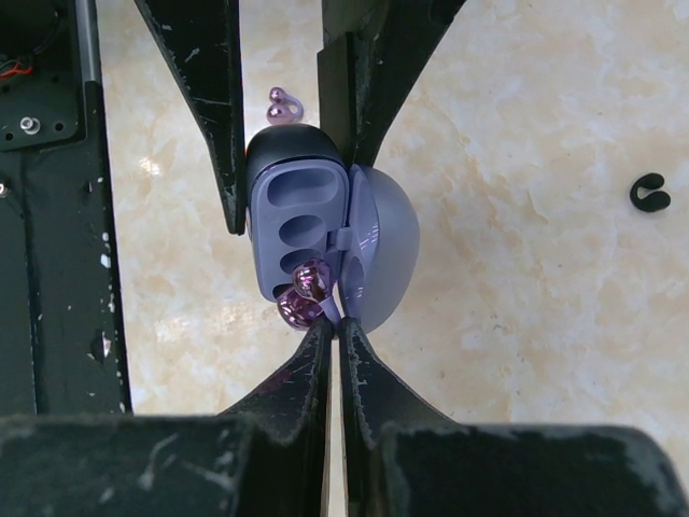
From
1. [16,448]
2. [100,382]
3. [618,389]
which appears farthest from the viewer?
[100,382]

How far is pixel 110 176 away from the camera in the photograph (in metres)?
0.362

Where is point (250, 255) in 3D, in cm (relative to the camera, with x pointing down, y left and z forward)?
(-0.2, 6.8, 34.0)

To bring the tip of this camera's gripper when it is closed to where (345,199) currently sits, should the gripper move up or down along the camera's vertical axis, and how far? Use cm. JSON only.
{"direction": "up", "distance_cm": 3.7}

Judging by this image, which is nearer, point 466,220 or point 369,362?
point 369,362

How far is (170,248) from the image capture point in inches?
13.62

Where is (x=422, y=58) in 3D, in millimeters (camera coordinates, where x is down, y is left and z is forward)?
(-47, -18, 109)

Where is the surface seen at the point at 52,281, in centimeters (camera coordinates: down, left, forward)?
(1.7, 21.8, 34.7)

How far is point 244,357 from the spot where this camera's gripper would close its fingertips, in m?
0.200

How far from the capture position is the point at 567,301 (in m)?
0.318

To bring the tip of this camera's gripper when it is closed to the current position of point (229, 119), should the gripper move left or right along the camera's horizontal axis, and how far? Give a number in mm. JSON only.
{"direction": "left", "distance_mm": 25}

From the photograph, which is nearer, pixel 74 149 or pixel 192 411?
pixel 192 411

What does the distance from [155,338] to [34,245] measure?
0.119 meters

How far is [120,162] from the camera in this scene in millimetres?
358

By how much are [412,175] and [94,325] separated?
0.845 ft

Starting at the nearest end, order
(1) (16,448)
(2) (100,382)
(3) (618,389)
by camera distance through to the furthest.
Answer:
(1) (16,448) → (3) (618,389) → (2) (100,382)

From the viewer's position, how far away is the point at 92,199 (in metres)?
0.354

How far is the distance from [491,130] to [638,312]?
163 mm

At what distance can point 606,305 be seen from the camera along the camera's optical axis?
316 mm

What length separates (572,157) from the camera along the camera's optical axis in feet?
1.088

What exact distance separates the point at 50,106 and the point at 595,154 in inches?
16.16

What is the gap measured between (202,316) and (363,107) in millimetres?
256

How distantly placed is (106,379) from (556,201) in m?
0.346

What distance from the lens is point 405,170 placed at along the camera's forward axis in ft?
1.116

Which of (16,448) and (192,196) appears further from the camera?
(192,196)

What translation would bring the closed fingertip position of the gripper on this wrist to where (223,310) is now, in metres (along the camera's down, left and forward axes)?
(0.016, 0.085, 0.188)

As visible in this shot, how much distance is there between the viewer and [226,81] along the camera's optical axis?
0.334ft
